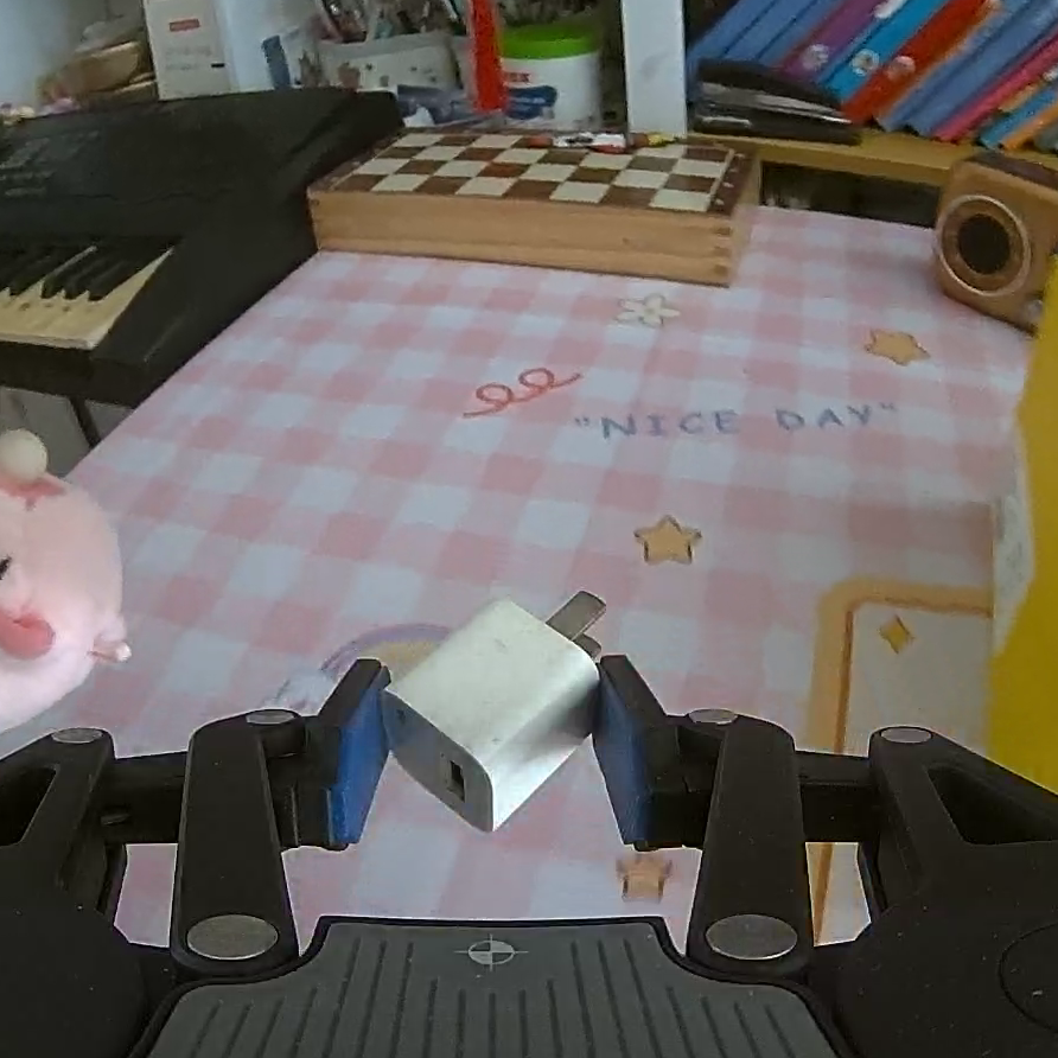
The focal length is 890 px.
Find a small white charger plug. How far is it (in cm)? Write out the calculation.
Location: (502, 702)
Edge pixels: (453, 635), (570, 753)
Apparent size = √((570 − 453)² + (753 − 635)²) = 166 px
True size ≈ 2.4 cm
Depth = focal length × true size / apparent size = 890 × 2.4 / 166 = 12.9 cm
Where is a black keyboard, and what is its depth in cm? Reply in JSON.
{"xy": [80, 253], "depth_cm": 61.4}
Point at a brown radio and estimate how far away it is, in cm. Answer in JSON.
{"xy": [1009, 215], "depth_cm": 41.2}
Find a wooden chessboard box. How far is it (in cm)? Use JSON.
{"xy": [522, 199], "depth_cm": 51.9}
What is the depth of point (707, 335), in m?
0.462
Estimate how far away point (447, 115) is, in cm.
75.5
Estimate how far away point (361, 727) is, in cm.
10.8
